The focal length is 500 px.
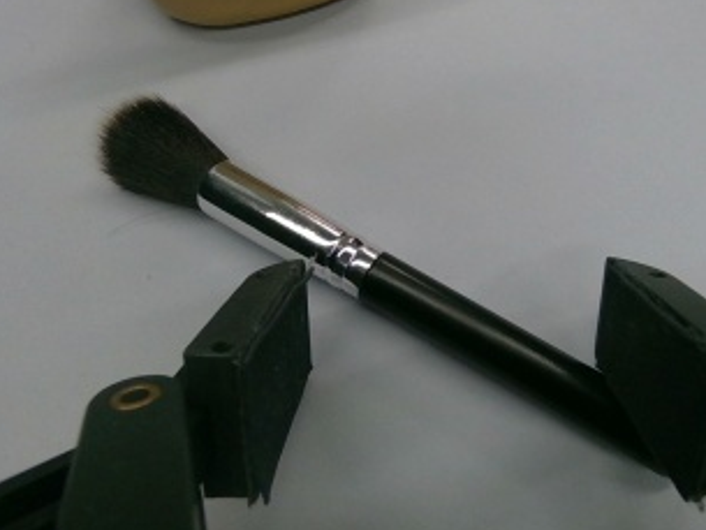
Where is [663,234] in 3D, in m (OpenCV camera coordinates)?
(0.075, -0.007, 0.114)

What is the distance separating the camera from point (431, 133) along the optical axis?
0.134 m

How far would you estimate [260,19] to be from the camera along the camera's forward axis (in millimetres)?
156

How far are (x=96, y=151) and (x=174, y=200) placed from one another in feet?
0.113

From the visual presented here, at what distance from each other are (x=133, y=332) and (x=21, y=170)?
6.0 centimetres

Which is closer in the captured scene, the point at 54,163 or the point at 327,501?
the point at 327,501

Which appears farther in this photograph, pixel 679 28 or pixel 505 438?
pixel 679 28

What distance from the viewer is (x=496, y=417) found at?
0.324 ft

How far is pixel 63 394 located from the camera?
11.0 cm

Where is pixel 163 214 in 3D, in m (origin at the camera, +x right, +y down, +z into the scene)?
(-0.047, -0.013, 0.129)

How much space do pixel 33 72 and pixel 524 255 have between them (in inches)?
5.95

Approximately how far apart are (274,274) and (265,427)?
0.090 feet

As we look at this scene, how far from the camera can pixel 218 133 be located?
0.140 m

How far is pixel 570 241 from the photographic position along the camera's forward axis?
0.115 metres

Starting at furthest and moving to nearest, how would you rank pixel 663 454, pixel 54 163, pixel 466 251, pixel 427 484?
1. pixel 54 163
2. pixel 466 251
3. pixel 427 484
4. pixel 663 454

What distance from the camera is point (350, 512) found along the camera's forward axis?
94 millimetres

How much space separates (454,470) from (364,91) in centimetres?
10.3

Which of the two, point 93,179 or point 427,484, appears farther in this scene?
point 93,179

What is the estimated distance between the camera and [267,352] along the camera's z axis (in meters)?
0.072

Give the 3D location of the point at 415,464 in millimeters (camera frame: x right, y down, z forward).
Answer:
(12, 39, 96)

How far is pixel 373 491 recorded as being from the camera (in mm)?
95

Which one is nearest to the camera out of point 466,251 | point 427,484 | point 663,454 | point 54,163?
point 663,454

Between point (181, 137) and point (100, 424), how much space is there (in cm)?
8.2
